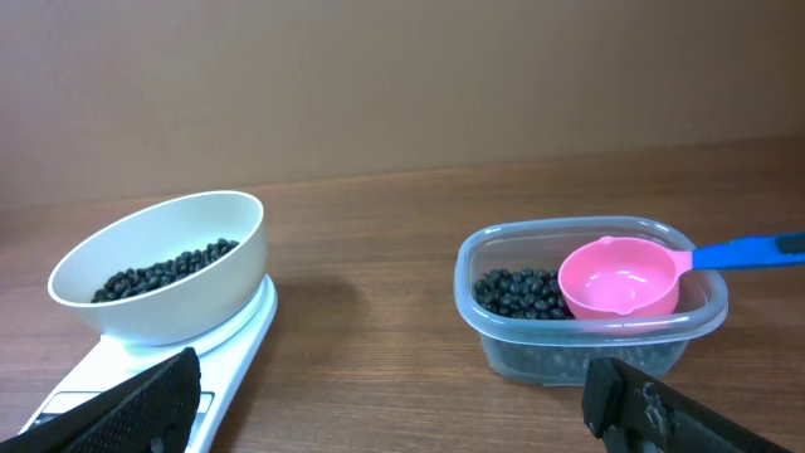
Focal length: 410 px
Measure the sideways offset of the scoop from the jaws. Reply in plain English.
16.2 centimetres right, more or less.
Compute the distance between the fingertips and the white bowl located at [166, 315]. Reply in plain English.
25.0 centimetres away.
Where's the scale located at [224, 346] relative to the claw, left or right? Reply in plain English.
The answer is left.
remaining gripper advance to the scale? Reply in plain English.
18.5 centimetres or so.
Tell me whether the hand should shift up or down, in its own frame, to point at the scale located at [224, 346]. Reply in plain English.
It's down in the gripper's frame.
